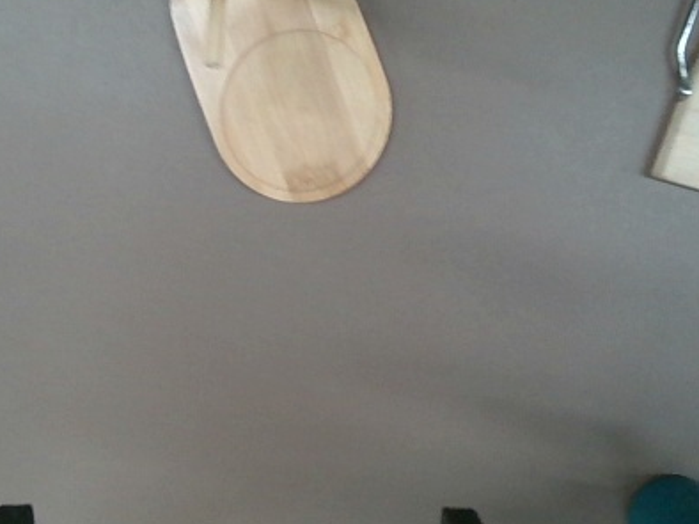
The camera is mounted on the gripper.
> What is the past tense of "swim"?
Swam
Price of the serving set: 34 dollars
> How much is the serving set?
The serving set costs 34 dollars.
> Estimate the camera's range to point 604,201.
approx. 56.5 centimetres
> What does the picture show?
A rounded wooden board lies on a plain grey surface, with part of another wooden item with a metal piece at the right and a teal rounded object in the bottom right corner.
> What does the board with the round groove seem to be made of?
It seems to be made of light-coloured wood.
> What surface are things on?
They are on a plain grey surface.
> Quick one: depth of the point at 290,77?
approx. 52.1 centimetres
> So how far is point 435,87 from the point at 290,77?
approx. 11.2 centimetres
